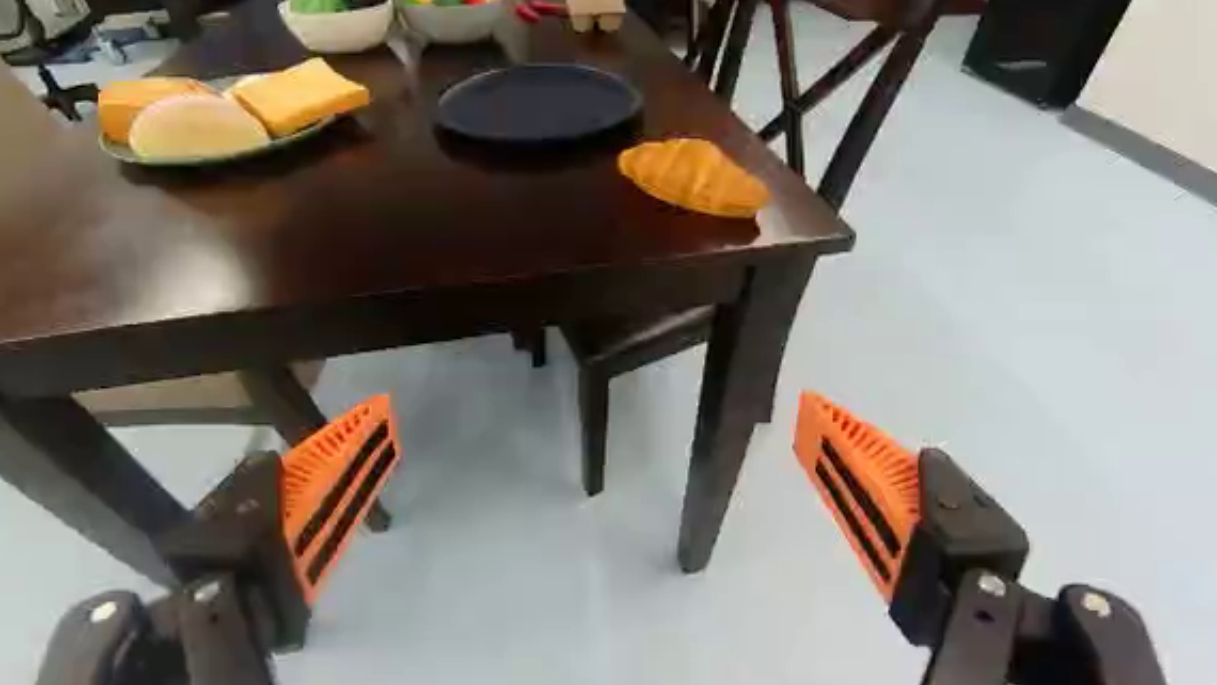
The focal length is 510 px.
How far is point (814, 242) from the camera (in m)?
0.420
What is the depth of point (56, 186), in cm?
49.5
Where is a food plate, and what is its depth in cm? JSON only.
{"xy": [216, 156], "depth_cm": 50.2}
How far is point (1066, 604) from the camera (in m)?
0.103
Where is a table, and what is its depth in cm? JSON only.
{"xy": [340, 231], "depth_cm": 43.0}
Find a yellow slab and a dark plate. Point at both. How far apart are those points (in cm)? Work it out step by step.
Yellow slab: at (299, 92), depth ≈ 56.9 cm
Dark plate: at (539, 107), depth ≈ 62.3 cm
Difference in the image plane ≈ 26.3 cm
Depth difference = 62.3 - 56.9 = 5.4 cm
Straight-line distance = sqrt(difference in the image plane^2 + depth difference^2) = sqrt(26.3^2 + 5.4^2) = 26.8 cm
